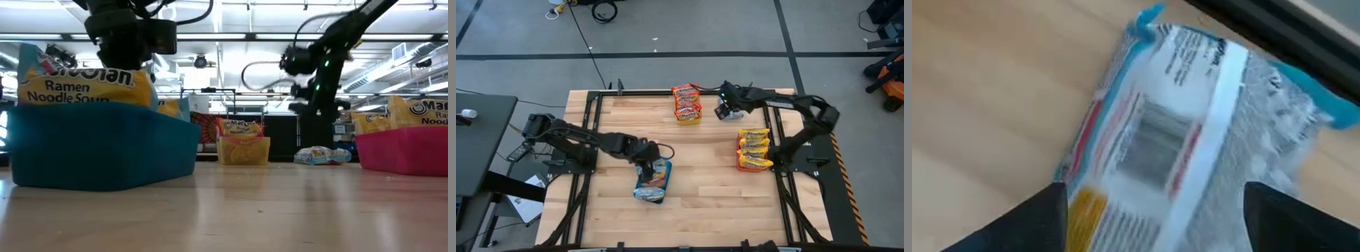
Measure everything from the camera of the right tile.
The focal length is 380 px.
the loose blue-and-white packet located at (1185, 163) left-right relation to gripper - right
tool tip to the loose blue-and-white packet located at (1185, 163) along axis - 43 mm
